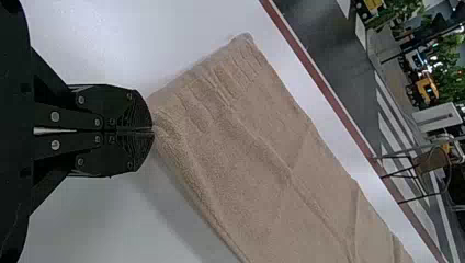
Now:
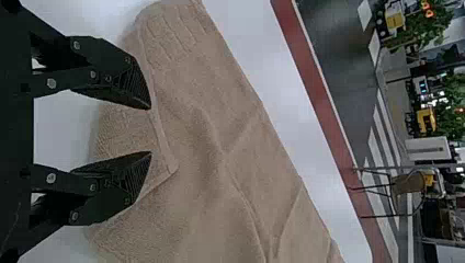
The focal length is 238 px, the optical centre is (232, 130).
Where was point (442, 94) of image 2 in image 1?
[435, 59]
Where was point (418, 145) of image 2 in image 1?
[426, 116]
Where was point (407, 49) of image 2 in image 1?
[390, 24]
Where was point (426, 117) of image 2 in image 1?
[426, 87]
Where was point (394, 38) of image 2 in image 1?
[377, 18]
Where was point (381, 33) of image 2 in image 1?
[363, 16]
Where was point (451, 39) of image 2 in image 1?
[432, 5]
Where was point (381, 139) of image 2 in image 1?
[390, 120]
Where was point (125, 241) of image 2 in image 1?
out of view
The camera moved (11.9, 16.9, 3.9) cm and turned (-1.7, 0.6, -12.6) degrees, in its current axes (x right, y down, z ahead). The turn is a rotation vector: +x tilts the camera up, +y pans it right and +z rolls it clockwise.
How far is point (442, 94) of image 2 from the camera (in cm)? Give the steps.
Match in image 1: (435, 59)
Lens distortion: small
Without the rotation = (435, 59) rotated by (1.7, -0.6, 12.6) degrees = (443, 98)
Parallax in y = 98 - 94 = 4 px, too small to triangulate
Depth by eye ≈ 797.2 cm
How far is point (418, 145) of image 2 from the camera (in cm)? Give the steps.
Match in image 1: (426, 116)
Lens distortion: small
Without the rotation = (426, 116) rotated by (1.7, -0.6, 12.6) degrees = (421, 151)
Parallax in y = 151 - 145 = 6 px, too small to triangulate
Depth by eye ≈ 638.0 cm
